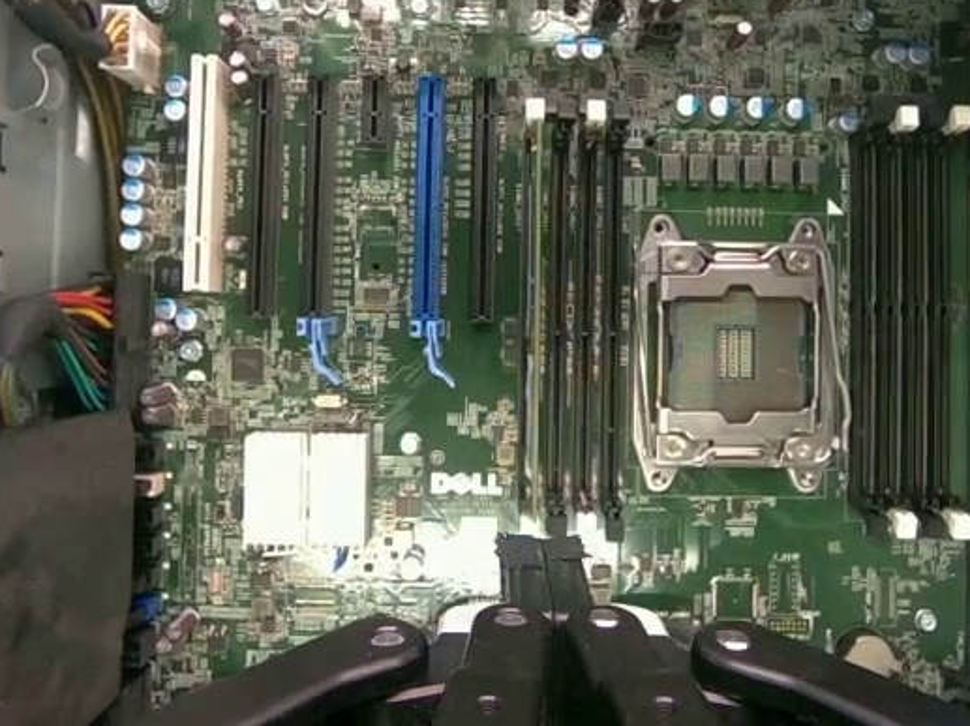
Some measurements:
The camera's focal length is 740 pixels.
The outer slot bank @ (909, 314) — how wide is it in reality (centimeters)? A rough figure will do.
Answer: 4 centimeters
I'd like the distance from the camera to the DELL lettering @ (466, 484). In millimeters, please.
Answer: 277 millimeters
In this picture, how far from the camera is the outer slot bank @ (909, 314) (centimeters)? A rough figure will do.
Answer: 28 centimeters
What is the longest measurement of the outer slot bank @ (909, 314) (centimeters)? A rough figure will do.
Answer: 14 centimeters
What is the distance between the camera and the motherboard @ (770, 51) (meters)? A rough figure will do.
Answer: 0.29 meters
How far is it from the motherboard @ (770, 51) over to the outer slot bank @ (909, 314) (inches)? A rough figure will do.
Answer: 4 inches
